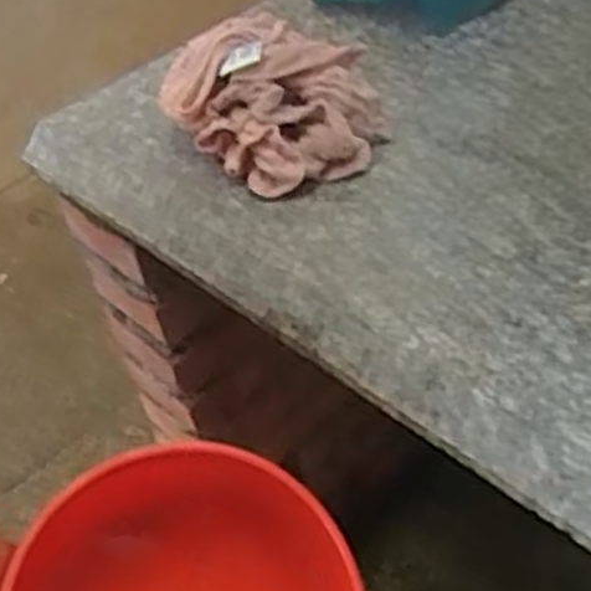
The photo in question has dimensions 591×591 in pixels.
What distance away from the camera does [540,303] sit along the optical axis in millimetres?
492

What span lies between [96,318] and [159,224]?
0.89m

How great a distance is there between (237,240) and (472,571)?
0.65m

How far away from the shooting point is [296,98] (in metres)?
0.59

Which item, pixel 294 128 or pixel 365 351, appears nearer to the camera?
pixel 365 351

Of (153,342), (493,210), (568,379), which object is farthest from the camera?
(153,342)

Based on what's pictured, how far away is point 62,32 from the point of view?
1678 mm

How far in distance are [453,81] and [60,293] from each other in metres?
0.98

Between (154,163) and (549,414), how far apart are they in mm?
322

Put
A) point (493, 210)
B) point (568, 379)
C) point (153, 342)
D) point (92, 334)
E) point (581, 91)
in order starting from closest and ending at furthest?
point (568, 379), point (493, 210), point (581, 91), point (153, 342), point (92, 334)

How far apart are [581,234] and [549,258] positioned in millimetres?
29

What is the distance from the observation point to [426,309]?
0.50m

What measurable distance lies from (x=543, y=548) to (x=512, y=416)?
66.4 centimetres

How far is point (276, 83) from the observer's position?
57.6 centimetres

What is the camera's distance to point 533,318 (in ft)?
1.59

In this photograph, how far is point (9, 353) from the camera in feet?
4.75

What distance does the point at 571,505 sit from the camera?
1.379ft

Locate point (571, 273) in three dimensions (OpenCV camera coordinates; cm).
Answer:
(15.1, -1.2, 50.7)

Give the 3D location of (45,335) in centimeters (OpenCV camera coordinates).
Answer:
(-38.8, 6.1, 145.8)

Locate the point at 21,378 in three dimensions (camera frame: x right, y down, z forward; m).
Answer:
(-0.410, 0.122, 1.411)

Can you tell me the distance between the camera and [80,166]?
2.130 ft

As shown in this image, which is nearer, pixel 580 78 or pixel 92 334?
pixel 580 78
